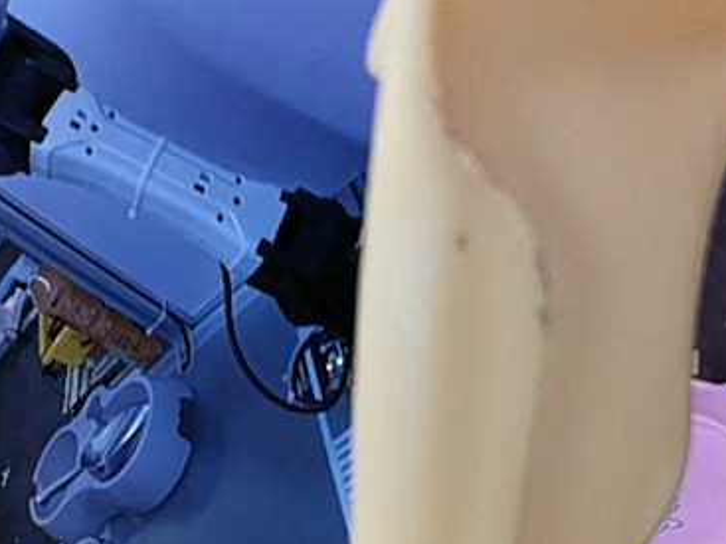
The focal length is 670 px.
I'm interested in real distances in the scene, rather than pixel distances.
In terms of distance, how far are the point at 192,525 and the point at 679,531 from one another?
468 mm

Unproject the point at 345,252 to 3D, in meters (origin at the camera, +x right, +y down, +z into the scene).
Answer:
(-0.014, -0.015, 0.516)

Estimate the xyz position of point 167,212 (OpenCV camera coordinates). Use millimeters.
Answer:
(-142, -44, 474)

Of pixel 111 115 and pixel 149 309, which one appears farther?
pixel 149 309

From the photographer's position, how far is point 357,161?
0.751 meters

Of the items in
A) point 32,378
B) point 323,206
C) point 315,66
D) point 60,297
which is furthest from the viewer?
point 32,378

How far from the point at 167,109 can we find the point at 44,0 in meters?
0.178

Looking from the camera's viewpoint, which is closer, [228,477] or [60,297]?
[228,477]

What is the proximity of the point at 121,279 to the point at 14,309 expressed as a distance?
2.157ft

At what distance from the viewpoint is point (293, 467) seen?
575 millimetres

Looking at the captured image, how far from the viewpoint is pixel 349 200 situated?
75.1 centimetres

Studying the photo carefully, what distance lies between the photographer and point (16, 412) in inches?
126.21

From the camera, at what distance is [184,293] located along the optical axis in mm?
796

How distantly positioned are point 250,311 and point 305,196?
26.9 cm

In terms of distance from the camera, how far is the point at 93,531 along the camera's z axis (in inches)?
28.16

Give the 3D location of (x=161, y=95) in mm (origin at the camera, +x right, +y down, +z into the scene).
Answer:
(-213, -186, 672)

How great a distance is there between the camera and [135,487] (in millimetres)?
662

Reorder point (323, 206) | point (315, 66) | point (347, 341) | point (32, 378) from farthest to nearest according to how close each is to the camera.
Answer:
point (32, 378)
point (315, 66)
point (347, 341)
point (323, 206)

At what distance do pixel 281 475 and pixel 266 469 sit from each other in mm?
24

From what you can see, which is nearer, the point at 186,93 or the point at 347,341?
the point at 347,341

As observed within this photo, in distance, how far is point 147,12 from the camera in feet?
2.006

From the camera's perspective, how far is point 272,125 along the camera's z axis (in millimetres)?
713

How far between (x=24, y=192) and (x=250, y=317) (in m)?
0.290
